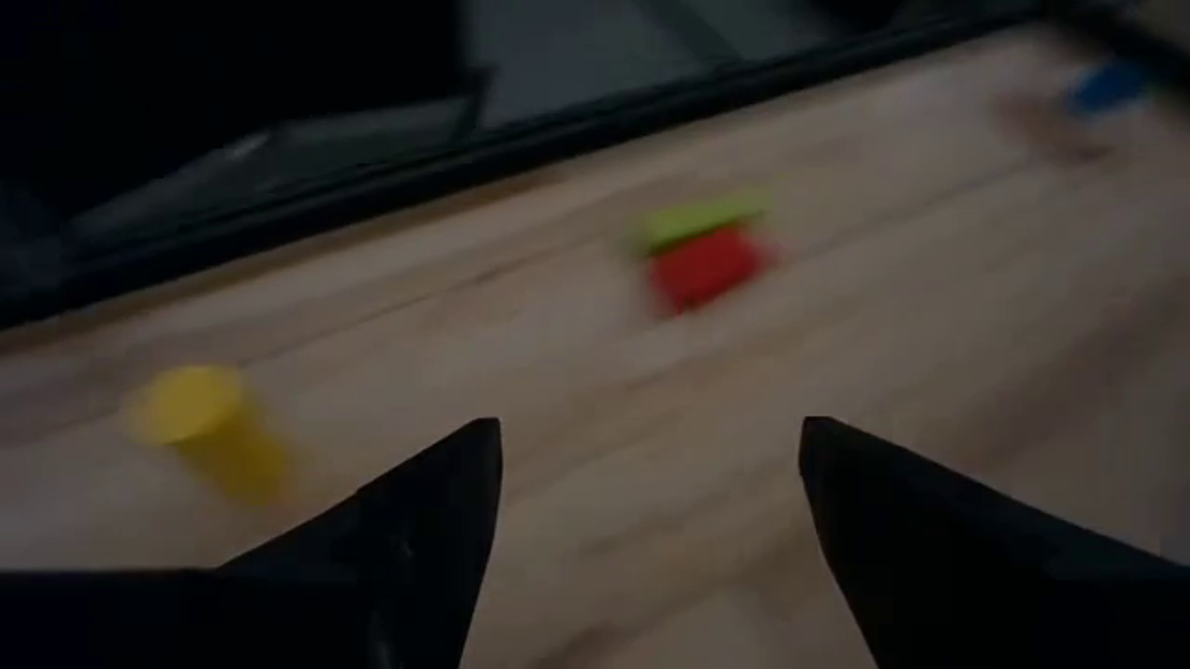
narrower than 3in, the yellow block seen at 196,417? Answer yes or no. yes
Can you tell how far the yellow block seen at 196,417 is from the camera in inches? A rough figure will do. 8
